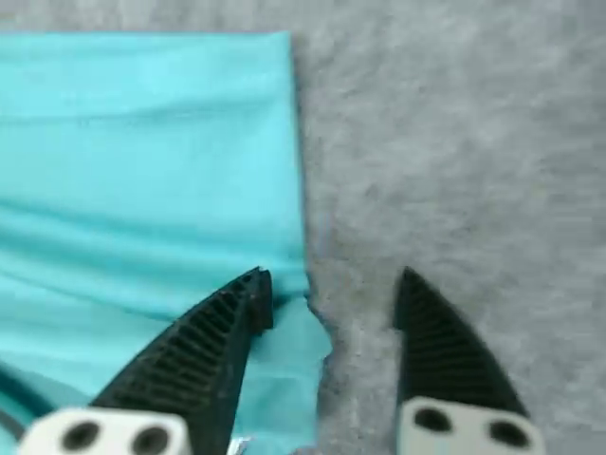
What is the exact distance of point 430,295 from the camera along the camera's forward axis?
0.12m

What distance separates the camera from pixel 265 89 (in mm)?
123

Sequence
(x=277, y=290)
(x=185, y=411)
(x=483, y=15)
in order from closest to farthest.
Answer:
(x=185, y=411)
(x=483, y=15)
(x=277, y=290)

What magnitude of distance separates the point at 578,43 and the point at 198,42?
4.17 inches

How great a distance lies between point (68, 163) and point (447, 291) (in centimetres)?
12.7

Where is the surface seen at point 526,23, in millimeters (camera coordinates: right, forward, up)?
(61, 119, 56)

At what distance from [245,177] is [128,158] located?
0.04m

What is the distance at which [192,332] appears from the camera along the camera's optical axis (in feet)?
0.33

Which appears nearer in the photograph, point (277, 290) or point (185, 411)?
point (185, 411)

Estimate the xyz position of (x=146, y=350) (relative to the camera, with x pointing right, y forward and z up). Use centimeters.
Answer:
(-3.5, 9.6, -2.7)

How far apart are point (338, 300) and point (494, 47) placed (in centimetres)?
8.9

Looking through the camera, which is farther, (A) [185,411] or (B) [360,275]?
(B) [360,275]

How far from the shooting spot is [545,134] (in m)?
0.13

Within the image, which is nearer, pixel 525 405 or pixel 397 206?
pixel 397 206

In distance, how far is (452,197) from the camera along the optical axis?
0.13 m

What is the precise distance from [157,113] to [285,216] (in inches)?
1.91

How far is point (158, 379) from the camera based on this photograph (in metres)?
0.09

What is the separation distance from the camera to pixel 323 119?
12.6cm

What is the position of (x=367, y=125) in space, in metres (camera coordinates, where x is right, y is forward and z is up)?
(0.019, 0.127, 0.030)

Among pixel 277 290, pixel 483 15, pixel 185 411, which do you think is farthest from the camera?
pixel 277 290

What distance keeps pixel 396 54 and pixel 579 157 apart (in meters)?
0.06

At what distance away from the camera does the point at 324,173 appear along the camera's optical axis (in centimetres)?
13.2

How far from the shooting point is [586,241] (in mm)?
139
